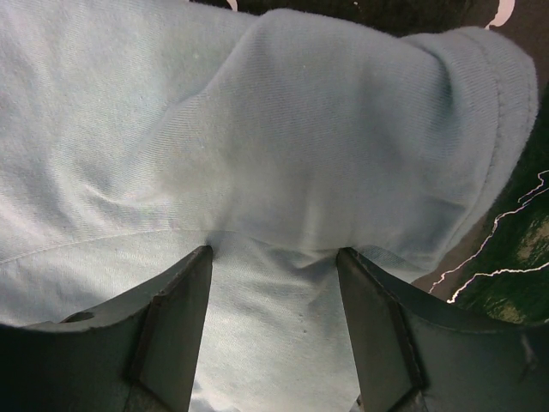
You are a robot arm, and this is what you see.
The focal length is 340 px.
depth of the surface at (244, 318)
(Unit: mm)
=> 169 millimeters
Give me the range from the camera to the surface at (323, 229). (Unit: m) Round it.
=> 0.14 meters
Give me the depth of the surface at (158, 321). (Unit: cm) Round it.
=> 8 centimeters
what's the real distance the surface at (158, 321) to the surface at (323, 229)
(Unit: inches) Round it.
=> 3 inches
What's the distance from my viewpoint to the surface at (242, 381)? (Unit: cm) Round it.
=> 20 centimeters
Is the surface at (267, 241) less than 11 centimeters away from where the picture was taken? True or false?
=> false
